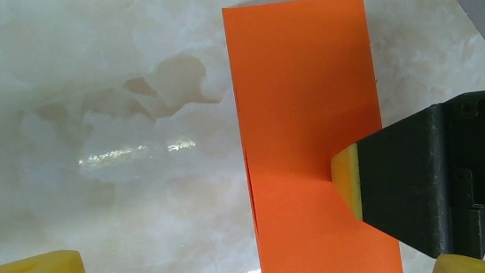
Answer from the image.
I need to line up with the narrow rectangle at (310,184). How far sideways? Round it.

3 cm to the right

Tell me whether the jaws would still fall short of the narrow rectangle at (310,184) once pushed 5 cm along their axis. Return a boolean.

true

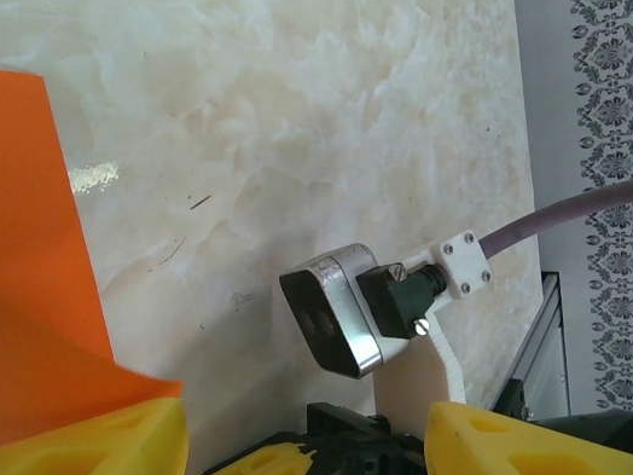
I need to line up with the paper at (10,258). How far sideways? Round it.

7 cm to the left

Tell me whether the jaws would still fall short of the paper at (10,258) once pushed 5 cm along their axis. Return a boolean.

false

